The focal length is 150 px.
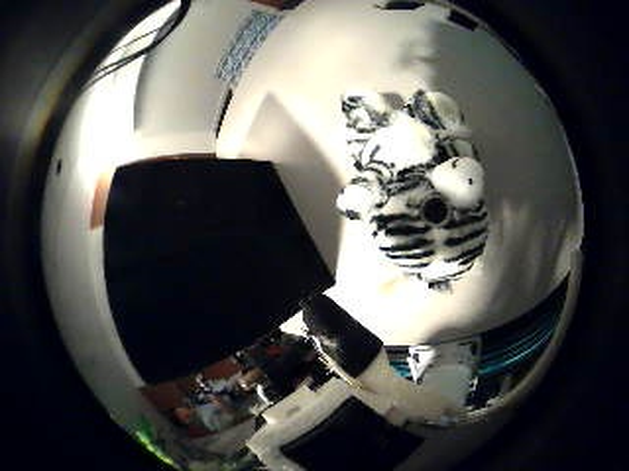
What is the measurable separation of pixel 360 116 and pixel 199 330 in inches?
8.86

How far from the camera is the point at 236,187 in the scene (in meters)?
0.204

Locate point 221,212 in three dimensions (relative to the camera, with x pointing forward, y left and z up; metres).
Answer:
(0.172, 0.118, 0.025)

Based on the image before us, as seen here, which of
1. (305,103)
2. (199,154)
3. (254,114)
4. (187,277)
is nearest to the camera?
(187,277)

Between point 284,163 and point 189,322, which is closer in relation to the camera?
point 189,322

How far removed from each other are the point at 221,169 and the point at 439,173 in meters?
0.263

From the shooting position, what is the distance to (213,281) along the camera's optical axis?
5.23 inches

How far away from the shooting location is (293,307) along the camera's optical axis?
0.172m

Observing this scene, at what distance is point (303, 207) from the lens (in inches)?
9.74

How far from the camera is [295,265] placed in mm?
204

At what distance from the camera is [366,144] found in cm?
10.1

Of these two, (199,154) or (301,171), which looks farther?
(199,154)

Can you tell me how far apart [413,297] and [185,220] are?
0.288 meters

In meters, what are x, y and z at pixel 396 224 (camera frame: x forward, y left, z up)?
(0.081, -0.050, 0.004)

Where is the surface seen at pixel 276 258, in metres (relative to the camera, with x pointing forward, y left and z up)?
(0.191, 0.047, -0.035)

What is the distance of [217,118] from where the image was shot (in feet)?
9.029

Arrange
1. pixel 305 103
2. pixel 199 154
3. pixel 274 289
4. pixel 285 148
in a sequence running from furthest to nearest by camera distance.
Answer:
1. pixel 199 154
2. pixel 285 148
3. pixel 305 103
4. pixel 274 289

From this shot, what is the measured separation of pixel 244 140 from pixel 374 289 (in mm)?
465

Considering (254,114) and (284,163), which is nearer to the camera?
(284,163)

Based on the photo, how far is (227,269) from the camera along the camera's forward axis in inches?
5.80

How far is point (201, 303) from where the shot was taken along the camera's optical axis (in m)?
0.115

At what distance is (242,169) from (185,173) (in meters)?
0.094

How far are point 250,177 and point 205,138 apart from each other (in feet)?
13.939
